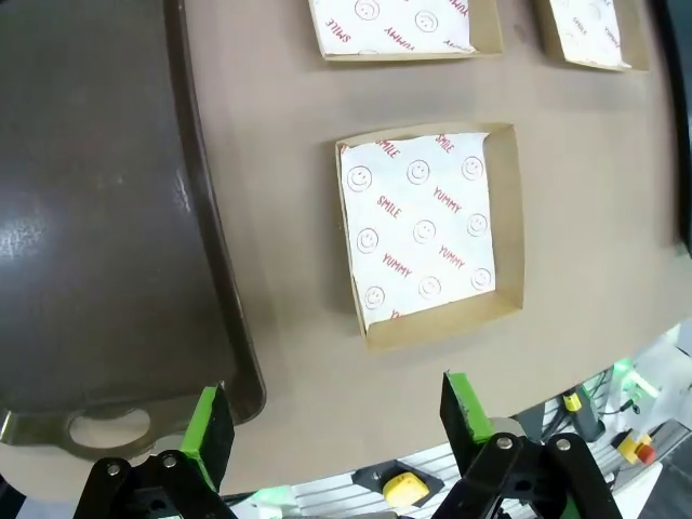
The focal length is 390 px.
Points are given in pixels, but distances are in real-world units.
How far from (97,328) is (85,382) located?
0.054 m

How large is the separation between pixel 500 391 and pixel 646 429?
0.555 m

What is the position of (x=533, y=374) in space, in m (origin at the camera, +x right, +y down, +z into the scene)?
(0.186, 0.109, 0.347)

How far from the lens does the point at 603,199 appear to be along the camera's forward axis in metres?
0.315

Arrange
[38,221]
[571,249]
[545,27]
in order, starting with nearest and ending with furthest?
[38,221]
[545,27]
[571,249]

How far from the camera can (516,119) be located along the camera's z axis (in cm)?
27.8

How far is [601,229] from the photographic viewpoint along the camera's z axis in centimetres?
32.3

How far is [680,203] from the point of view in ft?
1.126

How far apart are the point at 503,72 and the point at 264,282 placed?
244 mm

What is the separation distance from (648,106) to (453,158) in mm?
260

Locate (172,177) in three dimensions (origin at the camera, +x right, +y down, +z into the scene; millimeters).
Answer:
(-113, -57, 235)

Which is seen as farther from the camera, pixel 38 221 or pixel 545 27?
pixel 545 27

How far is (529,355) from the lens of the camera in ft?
1.112

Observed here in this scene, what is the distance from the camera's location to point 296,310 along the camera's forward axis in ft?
0.920

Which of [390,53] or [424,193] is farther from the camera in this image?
[424,193]

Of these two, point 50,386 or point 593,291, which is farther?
point 593,291

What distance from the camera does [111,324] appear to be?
0.251 m

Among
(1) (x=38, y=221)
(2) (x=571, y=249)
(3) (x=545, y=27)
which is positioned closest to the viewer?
(1) (x=38, y=221)

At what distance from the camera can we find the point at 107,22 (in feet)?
0.645

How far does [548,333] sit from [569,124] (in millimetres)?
195

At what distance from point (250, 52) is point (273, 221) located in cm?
11.7

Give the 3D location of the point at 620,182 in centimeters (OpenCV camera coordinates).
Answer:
(27.1, -8.2, 31.5)

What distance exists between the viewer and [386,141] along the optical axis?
0.248 metres
